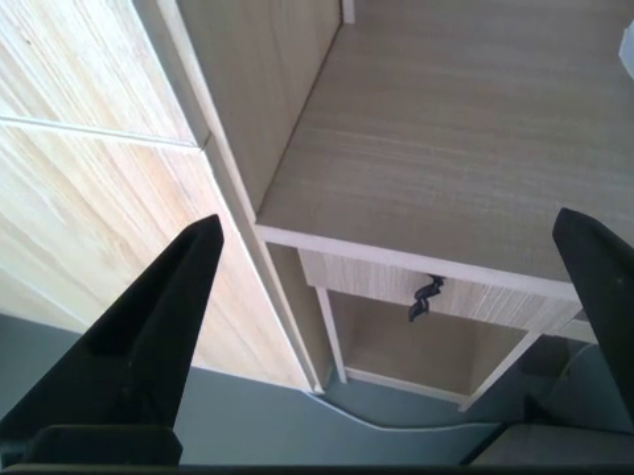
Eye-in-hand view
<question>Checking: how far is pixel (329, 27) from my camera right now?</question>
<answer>Close to 53.2 centimetres.</answer>
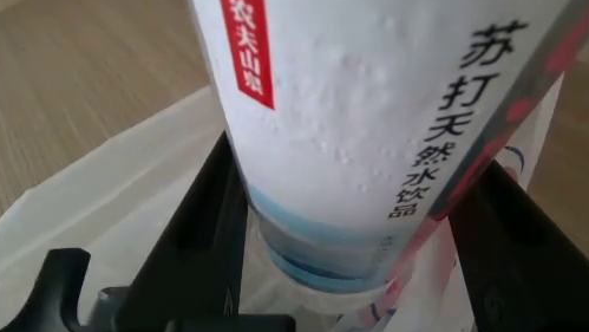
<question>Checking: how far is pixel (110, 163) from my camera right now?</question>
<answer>Close to 22.4 centimetres.</answer>
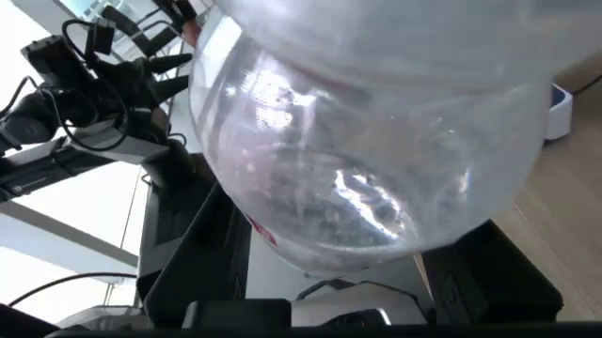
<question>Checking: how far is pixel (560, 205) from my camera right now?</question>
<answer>Close to 36.2 centimetres.</answer>
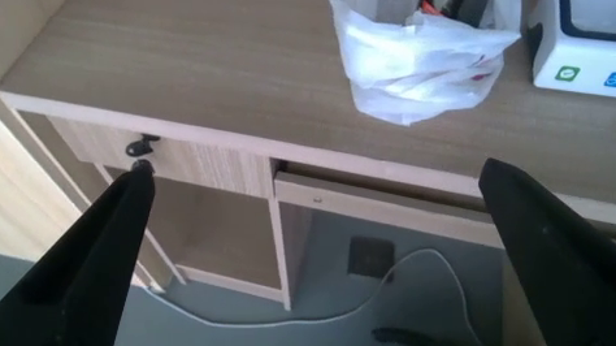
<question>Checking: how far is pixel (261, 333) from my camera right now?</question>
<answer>Close to 103.0 centimetres.</answer>
